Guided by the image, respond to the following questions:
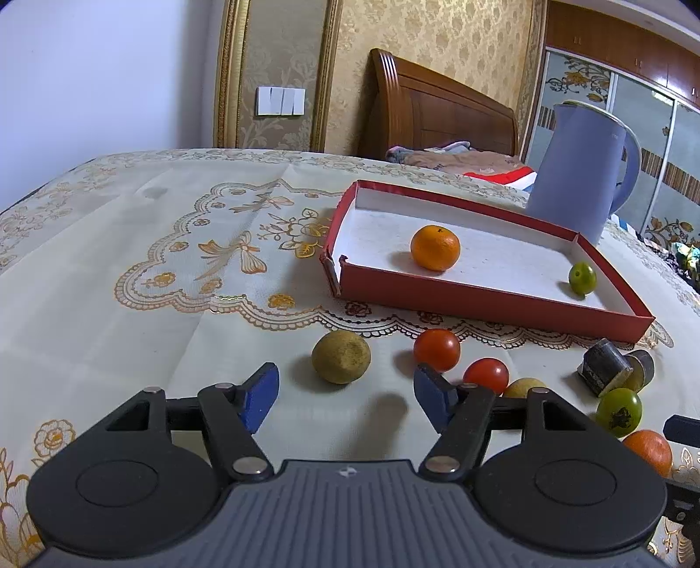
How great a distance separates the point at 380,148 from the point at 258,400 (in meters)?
1.22

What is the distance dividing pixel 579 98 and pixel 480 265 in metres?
3.66

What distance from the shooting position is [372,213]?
0.37 metres

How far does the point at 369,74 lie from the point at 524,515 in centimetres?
135.9

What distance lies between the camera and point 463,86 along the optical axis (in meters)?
1.46

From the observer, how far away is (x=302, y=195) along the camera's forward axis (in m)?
0.39

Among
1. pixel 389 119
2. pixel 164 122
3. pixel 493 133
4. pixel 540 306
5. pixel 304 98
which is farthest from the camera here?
pixel 493 133

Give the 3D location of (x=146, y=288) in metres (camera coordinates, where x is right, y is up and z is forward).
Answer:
(-0.146, 0.002, 0.208)

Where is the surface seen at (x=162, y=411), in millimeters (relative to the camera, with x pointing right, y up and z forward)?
(-51, -33, 76)

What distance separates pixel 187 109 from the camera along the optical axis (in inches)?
29.32

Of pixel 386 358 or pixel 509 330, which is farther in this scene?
pixel 509 330

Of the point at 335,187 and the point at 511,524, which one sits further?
the point at 335,187

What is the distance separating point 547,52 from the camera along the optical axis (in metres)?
2.33

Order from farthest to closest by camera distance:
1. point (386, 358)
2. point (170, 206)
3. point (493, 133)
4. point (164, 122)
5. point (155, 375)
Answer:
point (493, 133)
point (164, 122)
point (170, 206)
point (386, 358)
point (155, 375)

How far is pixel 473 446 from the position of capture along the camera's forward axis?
0.07 m

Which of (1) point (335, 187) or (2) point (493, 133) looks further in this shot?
(2) point (493, 133)

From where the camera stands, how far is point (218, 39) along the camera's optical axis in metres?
0.62

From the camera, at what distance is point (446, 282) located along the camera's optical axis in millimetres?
206

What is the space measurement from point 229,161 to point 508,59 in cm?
245.6

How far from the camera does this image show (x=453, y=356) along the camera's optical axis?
175mm

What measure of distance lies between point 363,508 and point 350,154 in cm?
130.3

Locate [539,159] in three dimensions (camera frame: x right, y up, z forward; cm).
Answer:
(213.2, 145.3, 295.9)

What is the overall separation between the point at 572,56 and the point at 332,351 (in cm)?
397.3
